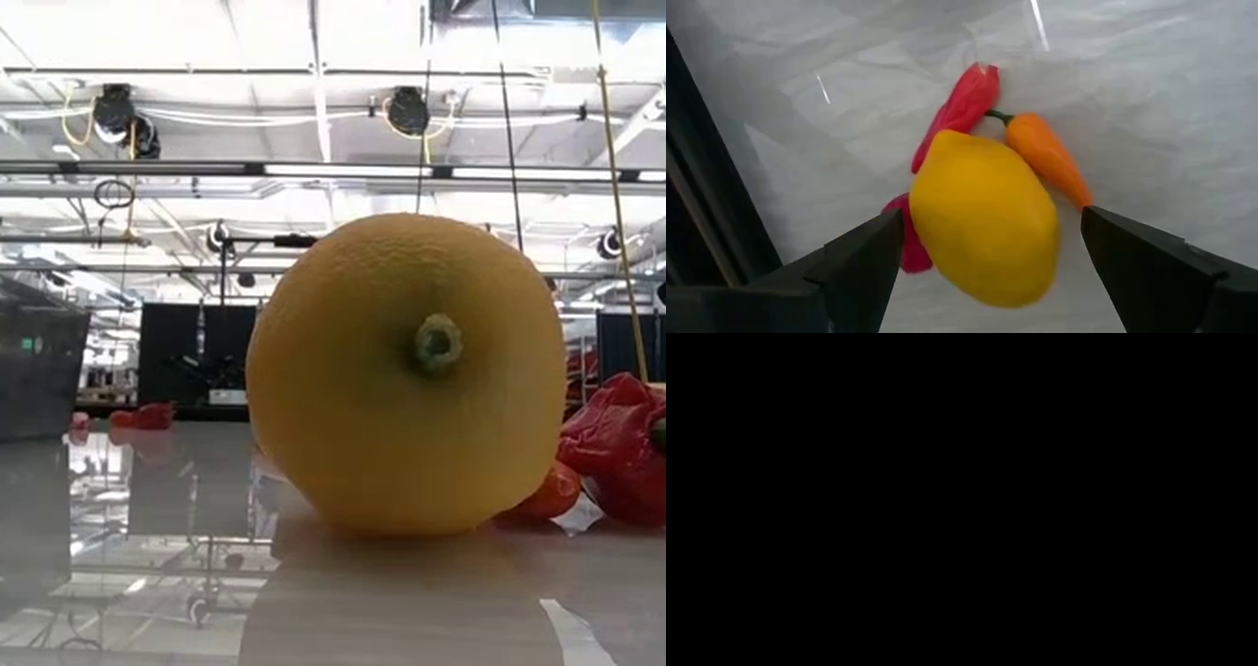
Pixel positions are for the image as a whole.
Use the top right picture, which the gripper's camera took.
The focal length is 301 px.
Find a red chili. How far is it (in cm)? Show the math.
Location: (960, 110)
Endpoints: (938, 109), (969, 129)
Span in pixels = √((969 − 938)² + (129 − 109)²) = 37 px
Real span ≈ 1.5 cm
Depth = focal length × real span / span in pixels = 301 × 1.5 / 37 = 12.2 cm
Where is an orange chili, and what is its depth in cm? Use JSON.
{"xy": [1050, 160], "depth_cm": 11.1}
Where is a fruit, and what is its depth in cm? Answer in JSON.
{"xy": [982, 217], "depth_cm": 8.7}
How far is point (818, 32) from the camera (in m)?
0.131
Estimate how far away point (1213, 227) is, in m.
0.120
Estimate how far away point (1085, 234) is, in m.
0.103
